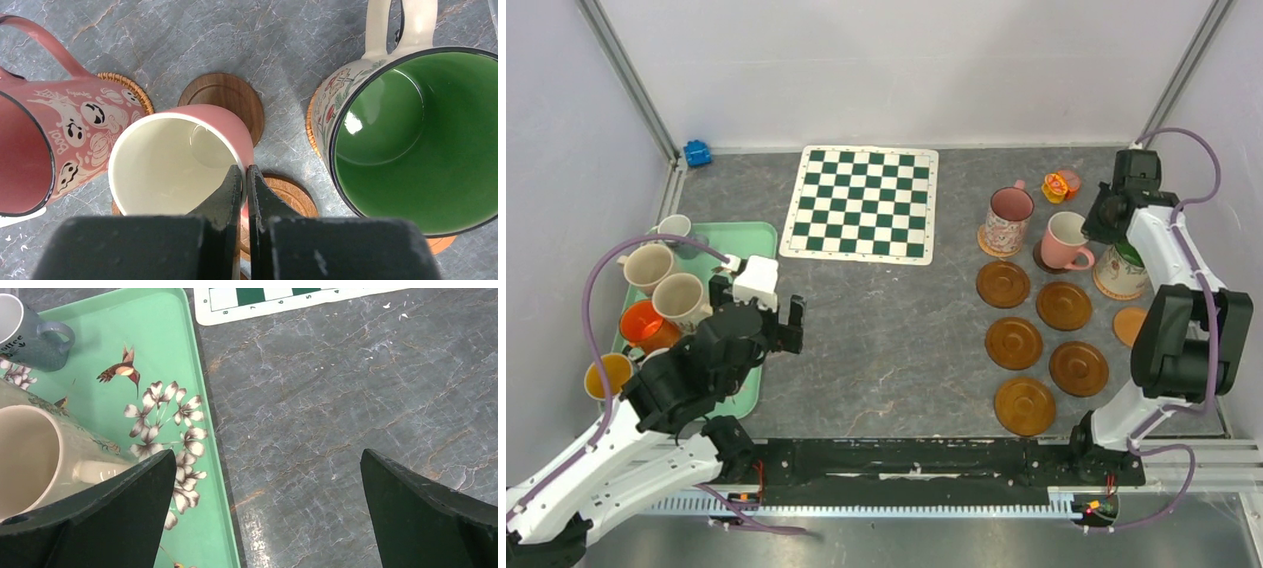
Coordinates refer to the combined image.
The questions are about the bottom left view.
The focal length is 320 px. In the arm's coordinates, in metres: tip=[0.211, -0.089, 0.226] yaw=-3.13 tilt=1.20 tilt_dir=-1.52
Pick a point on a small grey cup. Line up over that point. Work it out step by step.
Small grey cup: pixel (7, 331)
Spot straight below the gripper: (291, 496)
Offset right in the picture ≈ -0.322 m
Offset up in the picture ≈ 0.185 m
Picture right, in the arm's axes = (cos(yaw), sin(yaw)) = (cos(-3.13), sin(-3.13)) = (-1.000, -0.012)
Picture up, in the arm's axes = (-sin(yaw), cos(yaw)) = (0.012, -1.000)
Move = offset right * picture right + offset up * picture up = -0.322 * (-1.000, -0.012) + 0.185 * (0.012, -1.000) = (0.324, -0.181) m
Target = tip + move = (0.211, -0.089) + (0.324, -0.181) = (0.535, -0.270) m
Length of the move = sqrt(0.324^2 + (-0.181)^2) = 0.371 m
Lined up already (within 0.02 m)? 0.371 >= 0.02, so no
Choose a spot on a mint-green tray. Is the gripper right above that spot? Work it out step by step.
Mint-green tray: pixel (167, 334)
Spot straight below the gripper: (291, 496)
Offset right in the picture ≈ -0.158 m
Offset up in the picture ≈ 0.209 m
Picture right, in the arm's axes = (cos(yaw), sin(yaw)) = (cos(-3.13), sin(-3.13)) = (-1.000, -0.012)
Picture up, in the arm's axes = (-sin(yaw), cos(yaw)) = (0.012, -1.000)
Move = offset right * picture right + offset up * picture up = -0.158 * (-1.000, -0.012) + 0.209 * (0.012, -1.000) = (0.161, -0.207) m
Target = tip + move = (0.211, -0.089) + (0.161, -0.207) = (0.372, -0.296) m
Length of the move = sqrt(0.161^2 + (-0.207)^2) = 0.262 m
Lined up (within 0.02 m)? 0.262 >= 0.02, so no
